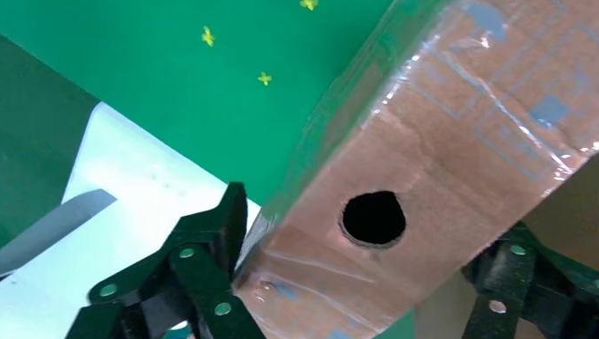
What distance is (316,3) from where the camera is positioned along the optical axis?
32.9cm

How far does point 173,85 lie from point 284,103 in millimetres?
119

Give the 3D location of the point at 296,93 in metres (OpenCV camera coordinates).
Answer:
(-0.002, -0.072, 0.369)

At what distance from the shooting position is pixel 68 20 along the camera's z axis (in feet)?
1.33

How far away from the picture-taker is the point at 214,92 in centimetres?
39.4

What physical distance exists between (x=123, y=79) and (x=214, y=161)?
126 millimetres

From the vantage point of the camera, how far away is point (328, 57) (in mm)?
345

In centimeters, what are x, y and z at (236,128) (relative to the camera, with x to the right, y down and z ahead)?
(-6.5, -4.3, 40.5)

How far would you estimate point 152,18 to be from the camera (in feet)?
1.24

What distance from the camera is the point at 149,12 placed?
37.5 cm

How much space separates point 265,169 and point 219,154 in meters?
0.05

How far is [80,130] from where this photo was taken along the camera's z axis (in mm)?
468

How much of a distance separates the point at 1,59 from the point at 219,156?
0.27m

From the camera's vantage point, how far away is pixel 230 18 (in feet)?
1.17

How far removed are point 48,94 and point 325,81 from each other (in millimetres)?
326

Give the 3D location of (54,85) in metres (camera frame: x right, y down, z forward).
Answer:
(-0.275, -0.094, 0.449)

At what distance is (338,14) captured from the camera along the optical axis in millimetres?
327

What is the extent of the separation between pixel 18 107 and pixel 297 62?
0.35 meters
